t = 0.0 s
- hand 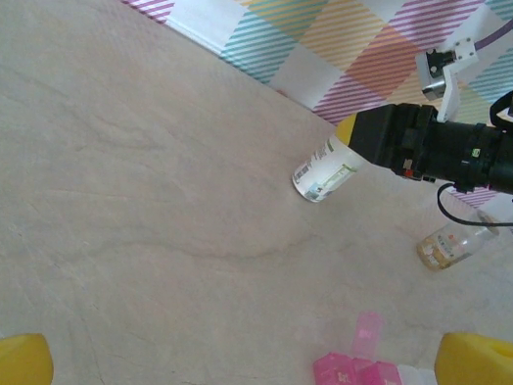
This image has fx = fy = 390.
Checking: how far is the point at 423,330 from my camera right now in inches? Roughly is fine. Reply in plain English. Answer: It's 18 inches away.
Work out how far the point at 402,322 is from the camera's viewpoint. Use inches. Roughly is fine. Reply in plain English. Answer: Depth: 17 inches.
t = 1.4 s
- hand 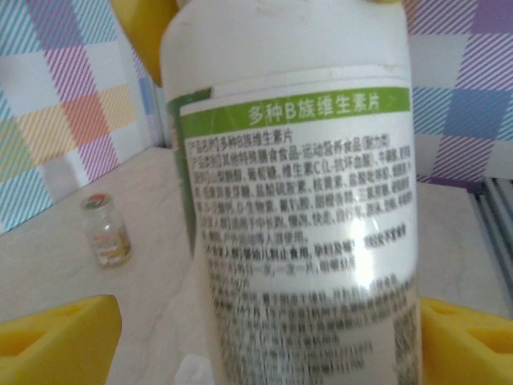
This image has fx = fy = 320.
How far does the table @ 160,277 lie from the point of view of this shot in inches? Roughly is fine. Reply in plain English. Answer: Its depth is about 16 inches.
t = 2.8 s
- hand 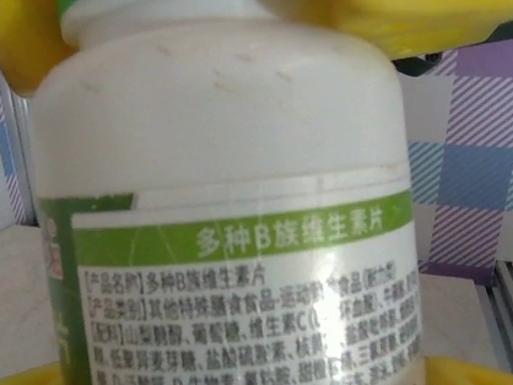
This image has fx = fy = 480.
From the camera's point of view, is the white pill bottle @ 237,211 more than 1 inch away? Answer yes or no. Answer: yes
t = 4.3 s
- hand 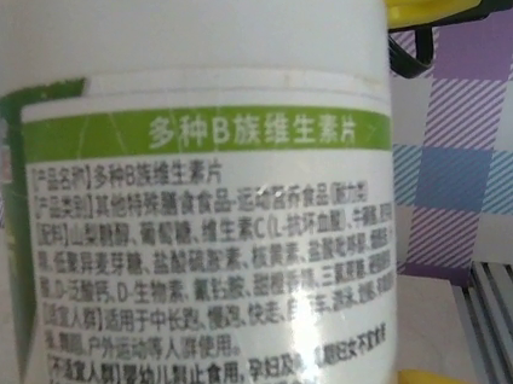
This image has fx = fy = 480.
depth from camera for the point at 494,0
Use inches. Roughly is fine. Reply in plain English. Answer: It's roughly 3 inches from the lens.
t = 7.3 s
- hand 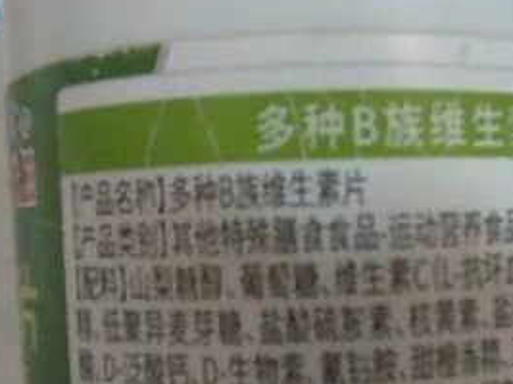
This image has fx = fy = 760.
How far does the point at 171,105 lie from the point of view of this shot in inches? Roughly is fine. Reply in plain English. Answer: 2 inches, roughly.
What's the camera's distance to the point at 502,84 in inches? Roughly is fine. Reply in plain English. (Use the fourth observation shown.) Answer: Looks like 23 inches.
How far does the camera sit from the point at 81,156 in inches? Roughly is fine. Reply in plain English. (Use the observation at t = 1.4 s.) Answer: It's about 25 inches away.
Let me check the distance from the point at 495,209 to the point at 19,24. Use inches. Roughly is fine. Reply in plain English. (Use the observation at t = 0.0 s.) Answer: Around 35 inches, point to point.
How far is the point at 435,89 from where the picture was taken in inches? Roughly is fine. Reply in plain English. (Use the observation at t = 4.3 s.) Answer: I'd say 24 inches.
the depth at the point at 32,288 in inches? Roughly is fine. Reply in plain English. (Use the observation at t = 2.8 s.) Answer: It's 24 inches away.
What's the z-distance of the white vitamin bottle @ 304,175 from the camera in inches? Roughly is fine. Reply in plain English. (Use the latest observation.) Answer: 2 inches from the camera.
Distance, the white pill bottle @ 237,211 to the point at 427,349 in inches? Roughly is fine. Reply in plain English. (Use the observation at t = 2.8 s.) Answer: 20 inches
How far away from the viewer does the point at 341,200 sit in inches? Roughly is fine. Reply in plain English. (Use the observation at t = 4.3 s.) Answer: Close to 2 inches.
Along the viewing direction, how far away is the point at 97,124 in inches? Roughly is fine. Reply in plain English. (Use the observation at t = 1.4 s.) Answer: Maybe 26 inches.
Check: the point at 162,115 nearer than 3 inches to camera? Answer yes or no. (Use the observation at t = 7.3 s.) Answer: yes
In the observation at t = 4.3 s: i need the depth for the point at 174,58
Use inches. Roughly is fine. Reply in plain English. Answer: 2 inches from the camera.
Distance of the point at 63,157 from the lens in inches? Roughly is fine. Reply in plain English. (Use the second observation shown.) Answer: Somewhere near 23 inches.
